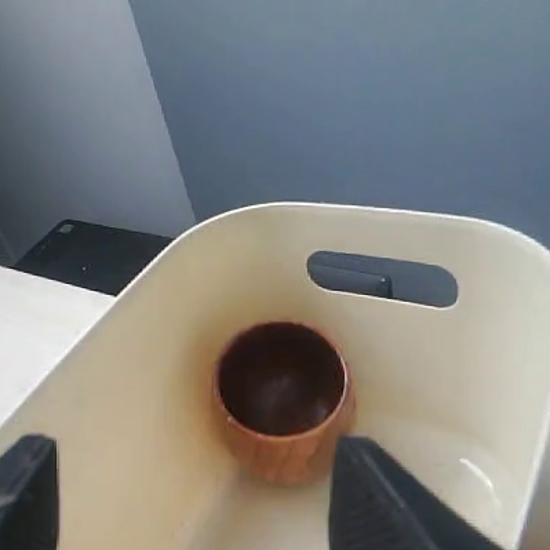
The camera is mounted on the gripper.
Looking at the image, is the wooden cup located at (284, 400) situated on the gripper's left or right?
A: left B: right
Answer: B
Project the fingertip-to-wooden cup located at (284, 400) vector onto the approach axis: how long is it?
A: 0.239 meters B: 0.449 meters C: 0.845 meters
Answer: A
